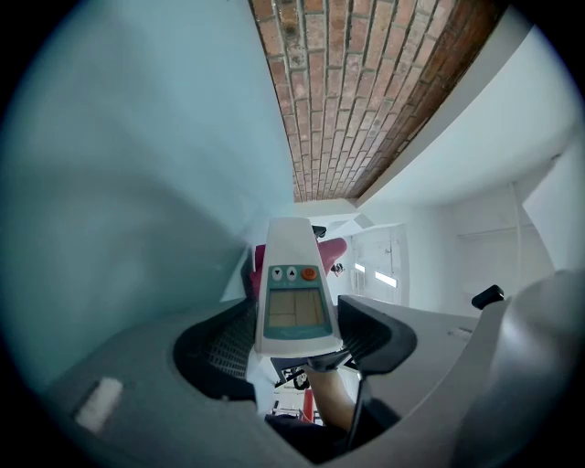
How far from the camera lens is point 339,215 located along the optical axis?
1544mm

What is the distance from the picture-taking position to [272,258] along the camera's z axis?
0.107 m

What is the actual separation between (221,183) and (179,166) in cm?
5.4

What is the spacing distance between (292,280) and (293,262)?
1.4 centimetres

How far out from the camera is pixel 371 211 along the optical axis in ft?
4.895

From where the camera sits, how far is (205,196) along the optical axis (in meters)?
0.105

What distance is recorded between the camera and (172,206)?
7.1 cm

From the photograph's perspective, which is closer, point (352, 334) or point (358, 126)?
point (352, 334)

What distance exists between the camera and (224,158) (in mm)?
131

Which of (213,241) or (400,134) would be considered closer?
(213,241)

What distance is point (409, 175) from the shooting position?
711 mm

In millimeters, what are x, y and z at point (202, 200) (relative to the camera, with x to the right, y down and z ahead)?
(-78, -24, 101)

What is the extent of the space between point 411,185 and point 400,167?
1.028 ft

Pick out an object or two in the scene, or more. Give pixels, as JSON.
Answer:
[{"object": "cloth", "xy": [331, 251]}]

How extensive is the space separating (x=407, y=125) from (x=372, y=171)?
473mm

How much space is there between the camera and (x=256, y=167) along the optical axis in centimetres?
22.9

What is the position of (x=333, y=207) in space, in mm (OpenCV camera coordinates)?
(416, -248, 1540)

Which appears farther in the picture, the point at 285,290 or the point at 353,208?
the point at 353,208
